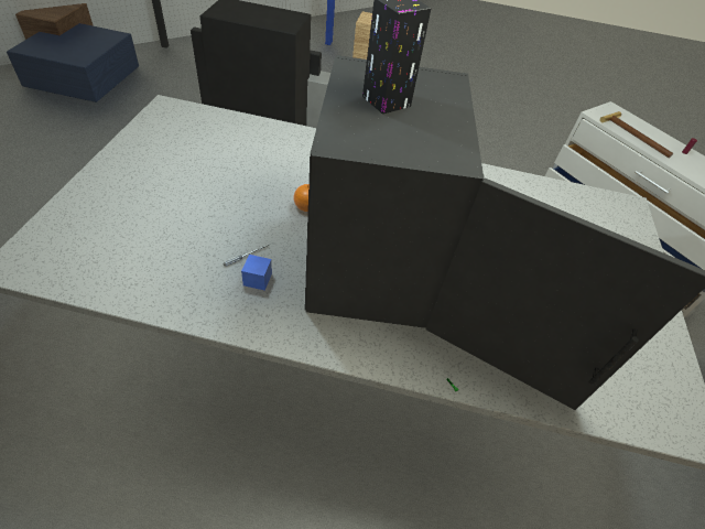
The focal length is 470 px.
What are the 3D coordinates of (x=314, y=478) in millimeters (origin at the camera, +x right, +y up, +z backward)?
(-125, -705, -1543)

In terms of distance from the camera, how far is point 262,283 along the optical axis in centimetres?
117.6

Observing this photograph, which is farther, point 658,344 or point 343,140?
point 658,344

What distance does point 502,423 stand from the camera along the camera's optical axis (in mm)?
1734

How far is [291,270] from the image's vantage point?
1.247 m

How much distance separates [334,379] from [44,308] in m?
1.191

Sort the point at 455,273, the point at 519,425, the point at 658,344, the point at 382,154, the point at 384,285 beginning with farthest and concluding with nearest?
the point at 519,425, the point at 658,344, the point at 384,285, the point at 455,273, the point at 382,154

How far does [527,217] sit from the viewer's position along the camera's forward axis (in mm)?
810

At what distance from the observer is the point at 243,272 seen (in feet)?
3.798

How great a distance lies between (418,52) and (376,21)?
0.093 meters

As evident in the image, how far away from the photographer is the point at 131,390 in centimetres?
168.1

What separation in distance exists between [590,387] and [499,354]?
193 mm

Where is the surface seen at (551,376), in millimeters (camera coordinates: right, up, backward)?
(434, -244, -1025)

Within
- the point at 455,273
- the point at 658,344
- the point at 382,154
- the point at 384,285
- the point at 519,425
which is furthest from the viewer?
the point at 519,425

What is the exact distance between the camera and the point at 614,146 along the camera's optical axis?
2000 millimetres

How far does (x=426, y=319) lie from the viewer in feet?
3.731

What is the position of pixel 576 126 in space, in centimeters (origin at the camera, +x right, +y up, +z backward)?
(101.4, 62.5, -212.3)

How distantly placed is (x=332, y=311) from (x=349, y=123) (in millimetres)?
463

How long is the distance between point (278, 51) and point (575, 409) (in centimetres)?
173.1

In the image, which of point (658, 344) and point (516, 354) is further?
point (658, 344)

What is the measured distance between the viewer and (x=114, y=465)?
1.511 m

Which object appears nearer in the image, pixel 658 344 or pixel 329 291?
pixel 329 291

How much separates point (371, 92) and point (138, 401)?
1357mm
